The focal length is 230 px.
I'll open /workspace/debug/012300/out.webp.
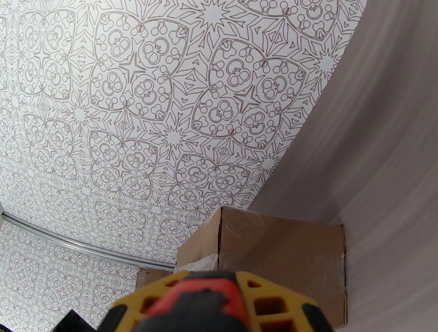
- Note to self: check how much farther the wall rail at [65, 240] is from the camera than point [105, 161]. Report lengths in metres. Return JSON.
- {"answer_m": 0.25}
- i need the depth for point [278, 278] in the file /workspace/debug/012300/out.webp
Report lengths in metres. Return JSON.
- {"answer_m": 0.19}
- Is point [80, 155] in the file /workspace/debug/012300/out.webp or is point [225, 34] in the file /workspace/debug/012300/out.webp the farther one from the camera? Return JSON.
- {"answer": "point [80, 155] in the file /workspace/debug/012300/out.webp"}
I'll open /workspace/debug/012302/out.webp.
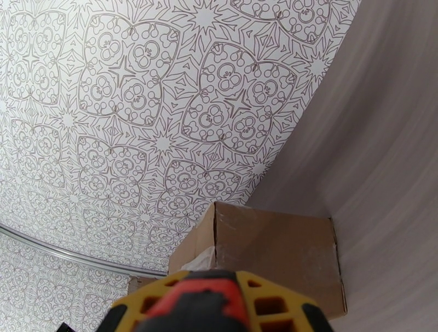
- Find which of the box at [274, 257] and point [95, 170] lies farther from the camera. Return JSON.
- {"answer": "point [95, 170]"}
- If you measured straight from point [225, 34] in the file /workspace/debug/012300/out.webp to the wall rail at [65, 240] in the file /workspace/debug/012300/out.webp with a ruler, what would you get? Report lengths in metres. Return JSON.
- {"answer_m": 0.90}
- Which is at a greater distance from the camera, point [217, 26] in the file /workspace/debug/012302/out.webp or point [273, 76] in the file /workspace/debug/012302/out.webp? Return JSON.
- {"answer": "point [273, 76] in the file /workspace/debug/012302/out.webp"}
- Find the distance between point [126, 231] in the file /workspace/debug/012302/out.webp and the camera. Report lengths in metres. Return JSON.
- {"answer_m": 0.62}
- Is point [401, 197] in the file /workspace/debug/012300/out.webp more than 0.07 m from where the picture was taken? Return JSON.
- {"answer": true}
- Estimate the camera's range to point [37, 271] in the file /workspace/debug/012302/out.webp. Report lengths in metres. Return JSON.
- {"answer_m": 0.59}
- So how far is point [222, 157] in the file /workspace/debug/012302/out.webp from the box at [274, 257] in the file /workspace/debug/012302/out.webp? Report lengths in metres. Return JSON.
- {"answer_m": 0.28}
